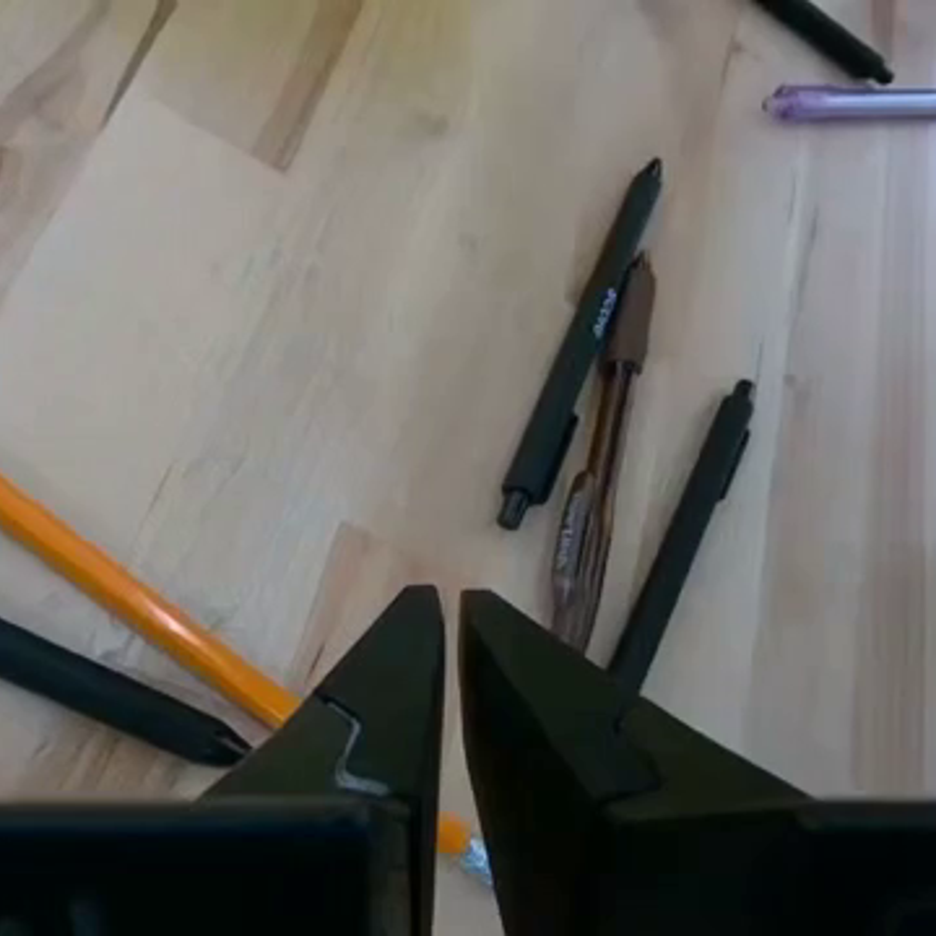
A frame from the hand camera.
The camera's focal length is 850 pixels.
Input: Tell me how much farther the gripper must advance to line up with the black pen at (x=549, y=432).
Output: 0.121 metres
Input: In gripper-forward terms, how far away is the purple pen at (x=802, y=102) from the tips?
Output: 0.260 metres
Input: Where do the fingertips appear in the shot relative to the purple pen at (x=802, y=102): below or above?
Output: Below
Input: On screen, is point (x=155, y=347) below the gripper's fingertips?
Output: No
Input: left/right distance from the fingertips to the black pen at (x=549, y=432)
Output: Right: 0.037 metres
